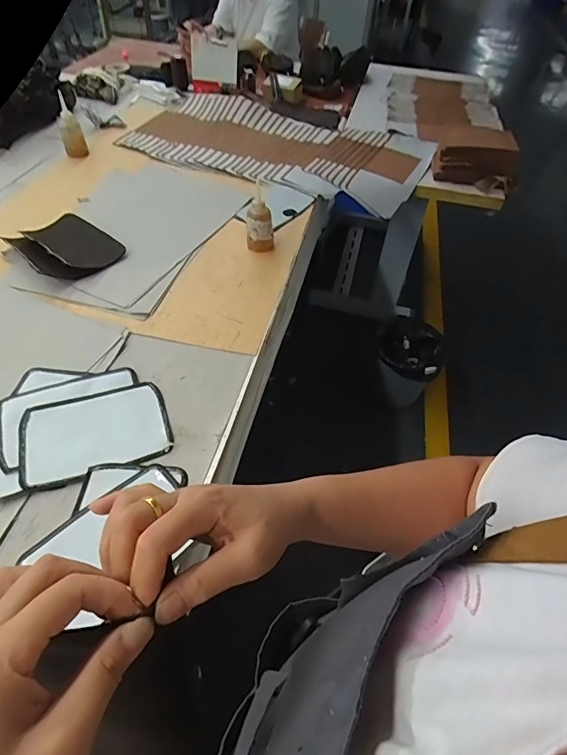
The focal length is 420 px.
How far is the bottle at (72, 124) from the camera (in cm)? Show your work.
Opposite edges: (58, 89), (80, 158)
Actual span ≈ 20.5 cm
Apparent span = √((80 − 58)² + (158 − 89)²) = 72 px
Depth = focal length × actual span / apparent span = 420 × 20.5 / 72 = 119.6 cm
